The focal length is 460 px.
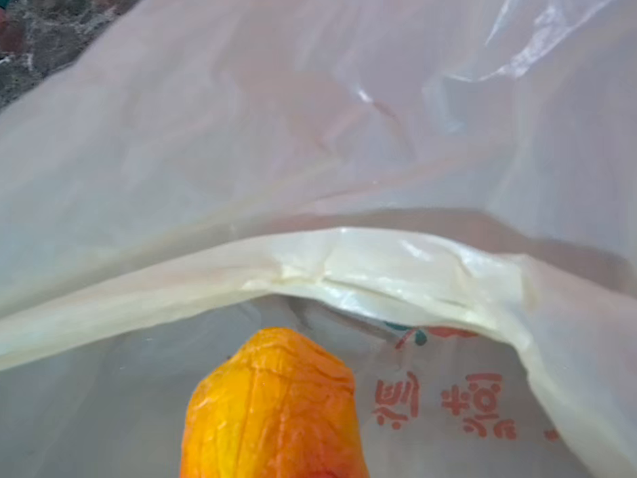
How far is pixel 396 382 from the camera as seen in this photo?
0.546 ft

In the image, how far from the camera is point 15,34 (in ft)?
1.761

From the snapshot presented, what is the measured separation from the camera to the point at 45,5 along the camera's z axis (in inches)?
21.13

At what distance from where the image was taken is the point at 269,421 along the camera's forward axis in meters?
0.084

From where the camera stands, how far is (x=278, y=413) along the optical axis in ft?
0.279

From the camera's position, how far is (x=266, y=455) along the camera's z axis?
0.080 m

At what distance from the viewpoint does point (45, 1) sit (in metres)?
0.540

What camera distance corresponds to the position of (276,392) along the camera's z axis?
0.088 meters
